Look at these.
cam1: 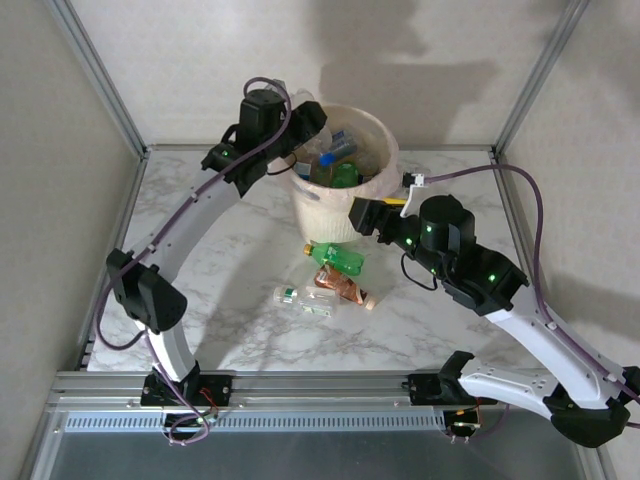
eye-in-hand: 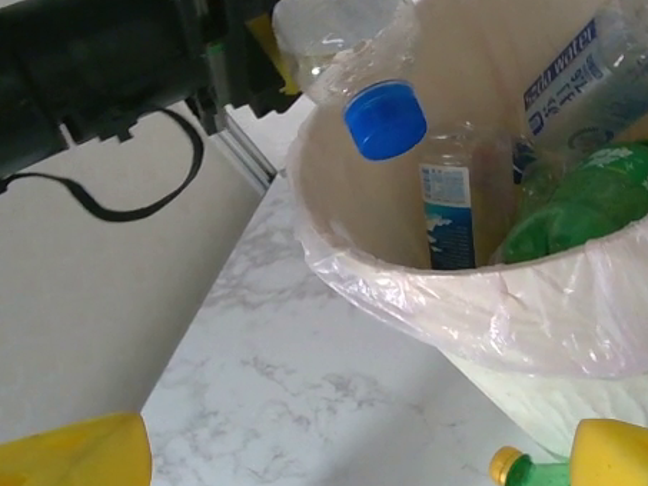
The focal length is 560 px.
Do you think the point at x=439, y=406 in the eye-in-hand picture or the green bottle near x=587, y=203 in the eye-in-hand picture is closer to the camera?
the green bottle near x=587, y=203 in the eye-in-hand picture
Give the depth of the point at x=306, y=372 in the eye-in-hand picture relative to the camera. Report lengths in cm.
about 64.2 centimeters
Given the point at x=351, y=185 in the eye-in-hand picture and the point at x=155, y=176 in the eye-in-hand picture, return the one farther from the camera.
the point at x=155, y=176 in the eye-in-hand picture
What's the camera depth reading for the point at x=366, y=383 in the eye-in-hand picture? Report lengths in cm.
about 58.4 centimeters
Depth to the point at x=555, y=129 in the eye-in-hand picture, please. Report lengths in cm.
about 35.9 centimeters
